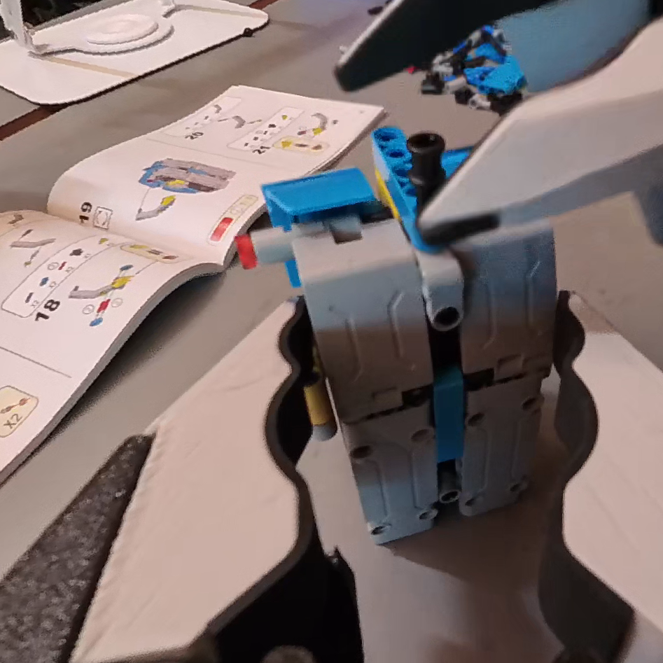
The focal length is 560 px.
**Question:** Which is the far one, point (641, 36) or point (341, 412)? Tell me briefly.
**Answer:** Point (341, 412), I'd say.

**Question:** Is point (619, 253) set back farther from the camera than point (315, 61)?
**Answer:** No

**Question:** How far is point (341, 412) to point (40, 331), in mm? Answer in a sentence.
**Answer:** My estimate is 193 millimetres.

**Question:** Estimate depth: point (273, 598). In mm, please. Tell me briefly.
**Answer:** About 69 millimetres.

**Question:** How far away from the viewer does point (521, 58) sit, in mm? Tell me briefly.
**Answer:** About 142 millimetres.

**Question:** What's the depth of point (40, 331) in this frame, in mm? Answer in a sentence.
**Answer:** It's 279 millimetres away.

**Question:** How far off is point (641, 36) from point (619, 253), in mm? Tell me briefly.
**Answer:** About 205 millimetres, straight-line.

